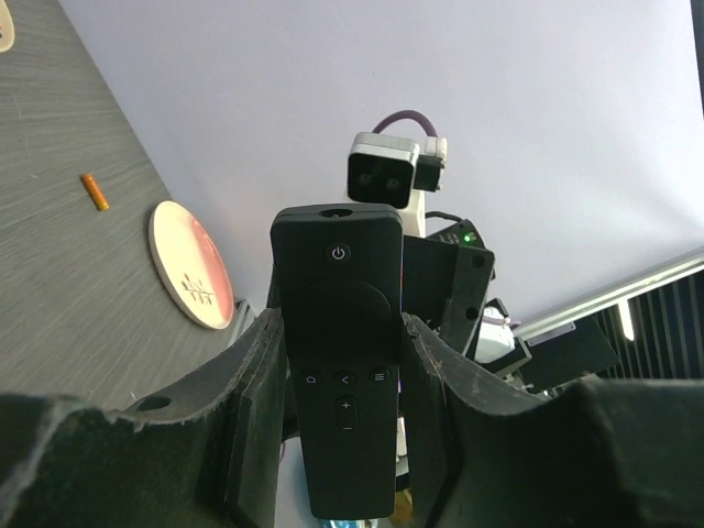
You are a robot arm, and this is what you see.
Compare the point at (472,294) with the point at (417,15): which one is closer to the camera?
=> The point at (472,294).
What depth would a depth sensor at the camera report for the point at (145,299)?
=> Roughly 20.2 in.
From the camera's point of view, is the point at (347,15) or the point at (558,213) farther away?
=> The point at (558,213).
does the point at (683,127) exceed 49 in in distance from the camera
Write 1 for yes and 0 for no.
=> 0
